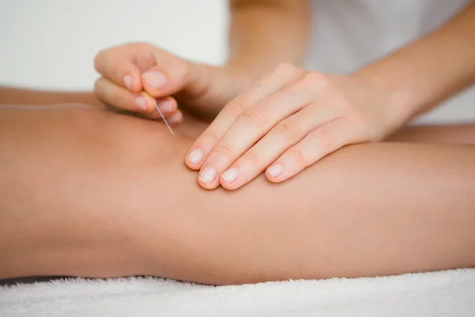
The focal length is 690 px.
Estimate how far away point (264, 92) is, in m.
0.41
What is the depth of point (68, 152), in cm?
36.8
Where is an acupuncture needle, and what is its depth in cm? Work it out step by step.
Location: (165, 120)
Opposite edges: (155, 104), (173, 135)
Span in the image = √((173 - 155)² + (135 - 104)²) = 36 px
Real span ≈ 2.1 cm
Depth = focal length × real span / span in the image = 690 × 2.1 / 36 = 40.2 cm
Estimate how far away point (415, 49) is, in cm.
47.1
